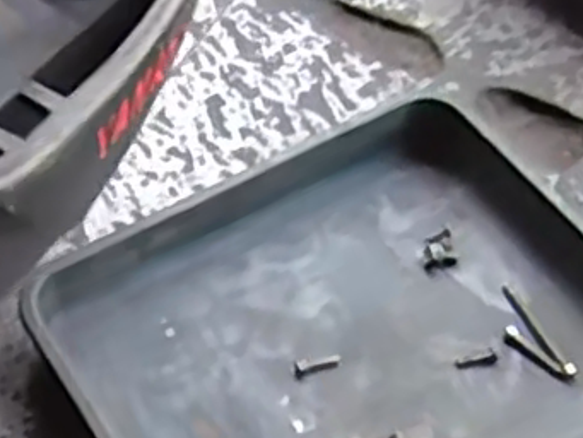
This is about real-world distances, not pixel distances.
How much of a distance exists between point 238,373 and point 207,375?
0.02m

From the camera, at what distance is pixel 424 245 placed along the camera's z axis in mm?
721

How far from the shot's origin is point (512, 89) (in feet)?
2.68

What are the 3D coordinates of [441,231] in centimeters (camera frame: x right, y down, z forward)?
(10.4, 0.9, 72.8)

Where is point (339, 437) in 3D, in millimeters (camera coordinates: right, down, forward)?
(29, 135, 635)

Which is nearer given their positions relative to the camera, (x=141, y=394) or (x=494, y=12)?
(x=141, y=394)

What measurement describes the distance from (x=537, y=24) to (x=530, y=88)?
0.08 m

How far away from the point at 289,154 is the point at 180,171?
0.08 meters

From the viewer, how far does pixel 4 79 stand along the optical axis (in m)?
0.27

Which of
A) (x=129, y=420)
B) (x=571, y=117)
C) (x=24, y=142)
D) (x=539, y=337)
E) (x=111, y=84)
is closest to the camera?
(x=24, y=142)

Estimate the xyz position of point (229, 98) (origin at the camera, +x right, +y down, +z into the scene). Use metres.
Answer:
(-0.048, -0.094, 0.782)

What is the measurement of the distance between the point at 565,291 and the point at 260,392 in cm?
21.6

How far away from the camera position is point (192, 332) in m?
0.66

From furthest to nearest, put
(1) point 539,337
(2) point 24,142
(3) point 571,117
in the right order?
(3) point 571,117
(1) point 539,337
(2) point 24,142

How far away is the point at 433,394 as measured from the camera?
656 mm

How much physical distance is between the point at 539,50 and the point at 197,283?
366mm

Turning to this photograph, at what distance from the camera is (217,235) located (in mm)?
692

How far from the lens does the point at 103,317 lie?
0.64 meters

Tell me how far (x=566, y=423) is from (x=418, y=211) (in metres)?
0.17

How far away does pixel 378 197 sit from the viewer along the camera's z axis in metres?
0.74

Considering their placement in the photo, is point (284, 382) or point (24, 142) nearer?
point (24, 142)

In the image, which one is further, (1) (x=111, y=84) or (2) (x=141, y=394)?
(2) (x=141, y=394)

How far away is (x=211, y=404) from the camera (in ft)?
2.07
